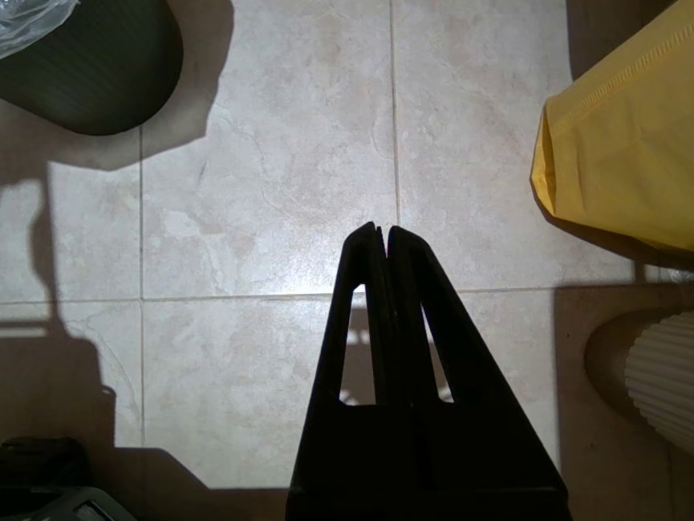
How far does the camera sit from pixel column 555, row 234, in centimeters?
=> 60.5 cm
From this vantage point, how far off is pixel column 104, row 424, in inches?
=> 23.5 in
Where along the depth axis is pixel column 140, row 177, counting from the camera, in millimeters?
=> 615 mm
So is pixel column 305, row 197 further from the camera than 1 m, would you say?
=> no
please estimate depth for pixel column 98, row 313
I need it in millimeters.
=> 606 mm
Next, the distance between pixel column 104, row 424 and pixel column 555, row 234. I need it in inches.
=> 22.3 in
